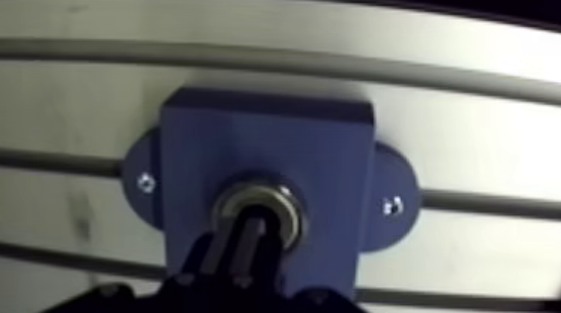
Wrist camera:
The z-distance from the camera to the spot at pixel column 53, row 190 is 24.5 cm.
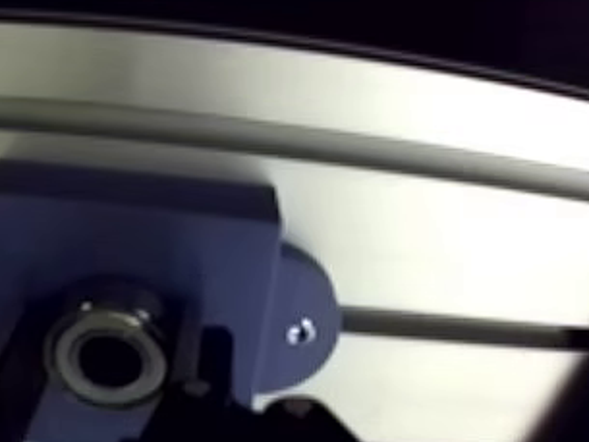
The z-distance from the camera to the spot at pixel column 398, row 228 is 20.3 cm.
